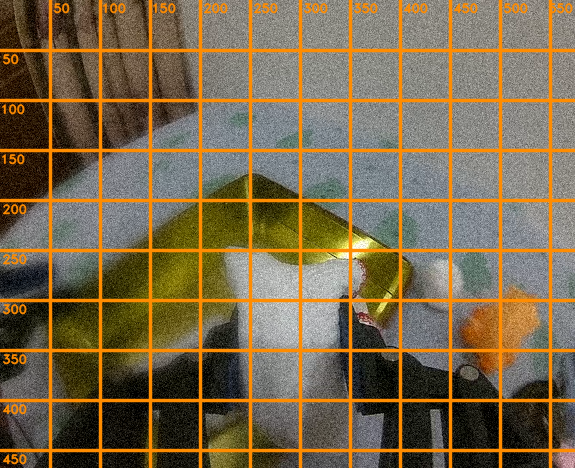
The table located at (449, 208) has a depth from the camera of 0.281 m.
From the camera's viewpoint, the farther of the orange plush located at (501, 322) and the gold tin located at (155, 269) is the gold tin.
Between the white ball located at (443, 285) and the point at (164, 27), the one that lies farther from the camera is the point at (164, 27).
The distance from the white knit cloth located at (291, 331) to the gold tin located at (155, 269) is 0.157 m.
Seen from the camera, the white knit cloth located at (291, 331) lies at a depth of 0.104 m.
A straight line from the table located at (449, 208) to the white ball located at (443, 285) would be 0.138 m long.
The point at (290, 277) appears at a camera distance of 0.123 m.
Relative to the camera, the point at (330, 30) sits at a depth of 0.324 m.
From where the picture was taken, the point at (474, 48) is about 0.207 m away.
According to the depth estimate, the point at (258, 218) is 0.267 m from the camera.
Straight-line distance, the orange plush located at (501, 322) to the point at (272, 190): 0.222 m.
